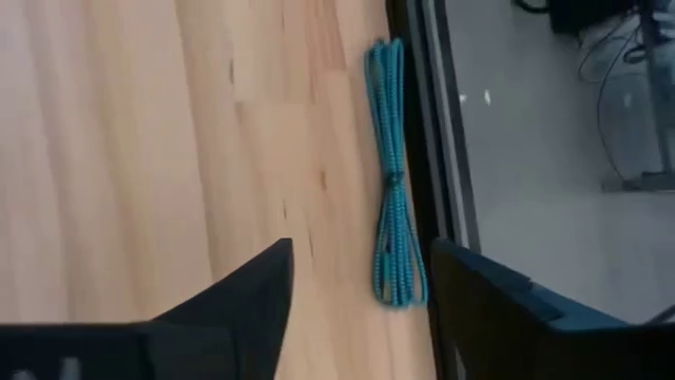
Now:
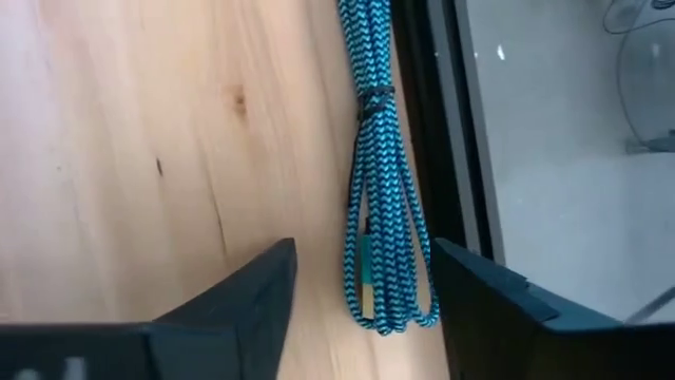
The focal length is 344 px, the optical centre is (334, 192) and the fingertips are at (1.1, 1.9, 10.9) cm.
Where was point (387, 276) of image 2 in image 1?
[398, 276]
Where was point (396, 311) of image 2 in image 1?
[403, 297]
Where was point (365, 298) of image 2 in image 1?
[385, 289]
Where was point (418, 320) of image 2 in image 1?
[414, 303]
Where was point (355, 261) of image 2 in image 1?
[380, 268]
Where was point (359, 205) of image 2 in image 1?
[383, 236]
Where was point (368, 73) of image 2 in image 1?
[391, 161]
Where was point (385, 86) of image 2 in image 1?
[400, 169]
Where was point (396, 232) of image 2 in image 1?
[404, 252]
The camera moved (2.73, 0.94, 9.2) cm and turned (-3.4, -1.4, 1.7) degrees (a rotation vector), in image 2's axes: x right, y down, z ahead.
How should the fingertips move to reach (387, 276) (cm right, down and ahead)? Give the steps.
Match in image 1: (398, 276)
Lens distortion: small
With the camera's turn undone = (398, 276) rotated by (3.4, 1.4, -1.7) degrees = (408, 253)
Disparity in y = 253 - 276 = -23 px
Pixels from centre = 253 - 192 = 61 px
Depth = (focal length * move down - pixels from centre * move ahead) / disparity = (344 * 0.94 - 61 * 9.2) / (-23) = (323.36 - 561.2) / (-23) = -237.84 / (-23) = 10.3 cm
Right of the camera = (x - centre x) * depth / focal length = (387 - 334) * 10.3 / 344 = 1.6 cm
Down from the camera = (y - centre y) * depth / focal length = (276 - 192) * 10.3 / 344 = 2.5 cm
From the fingertips = (right, down, depth) - fingertips = (1.6, 2.5, 10.3) - (1.1, 1.9, 10.9) = (0.5, 0.6, -0.6) cm
Would the fingertips close on that exact spot? yes
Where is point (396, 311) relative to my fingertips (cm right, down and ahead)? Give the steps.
Match in image 1: (403, 297)
Lens distortion: small
With the camera's turn undone = (403, 297) rotated by (3.4, 1.4, -1.7) degrees = (413, 273)
Disparity in y = 273 - 311 = -38 px
Pixels from centre = 273 - 192 = 81 px
Depth = (focal length * move down - pixels from centre * move ahead) / disparity = (344 * 0.94 - 81 * 9.2) / (-38) = (323.36 - 745.2) / (-38) = -421.84 / (-38) = 11.1 cm
Right of the camera = (x - centre x) * depth / focal length = (396 - 334) * 11.1 / 344 = 2.0 cm
Down from the camera = (y - centre y) * depth / focal length = (311 - 192) * 11.1 / 344 = 3.8 cm
From the fingertips = (right, down, depth) - fingertips = (2.0, 3.8, 11.1) - (1.1, 1.9, 10.9) = (0.9, 1.9, 0.2) cm
Would the fingertips close on that exact spot? no
